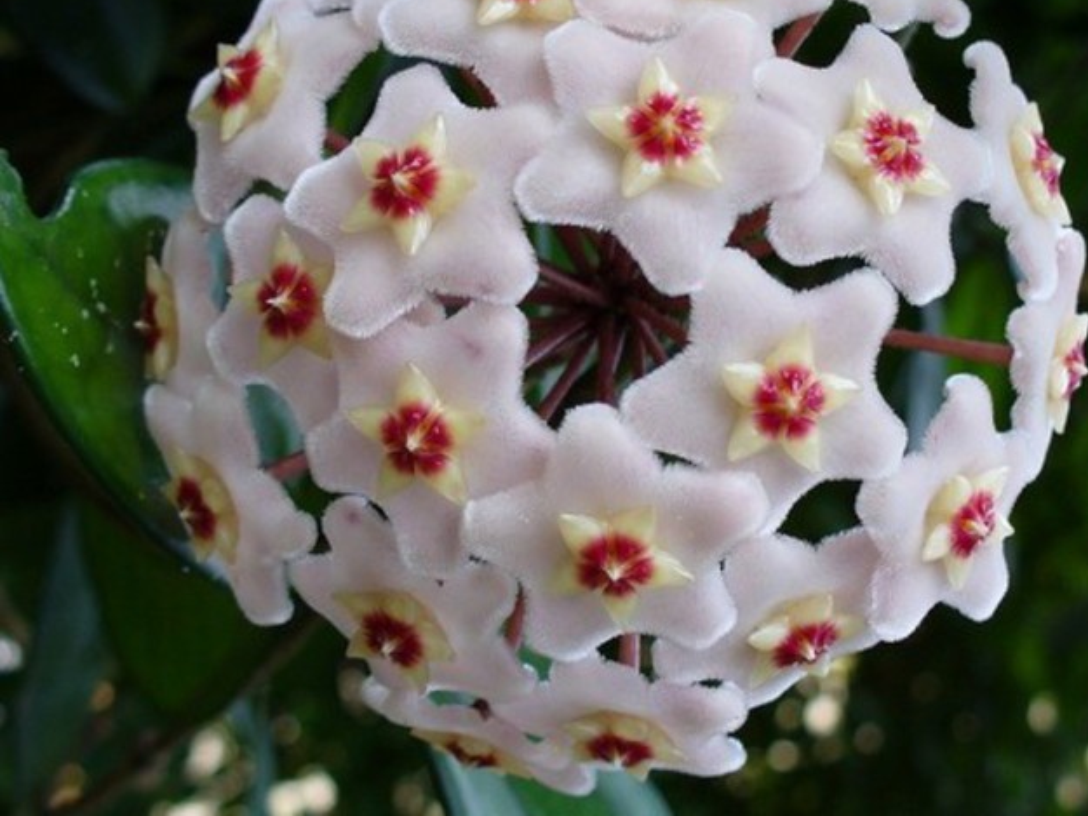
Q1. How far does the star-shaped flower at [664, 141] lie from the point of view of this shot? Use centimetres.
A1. approx. 16.4 cm

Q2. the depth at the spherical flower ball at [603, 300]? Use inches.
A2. approx. 7.1 in

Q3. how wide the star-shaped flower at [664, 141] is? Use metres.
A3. approx. 0.016 m

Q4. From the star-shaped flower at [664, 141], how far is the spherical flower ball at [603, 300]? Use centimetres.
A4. approx. 1.8 cm

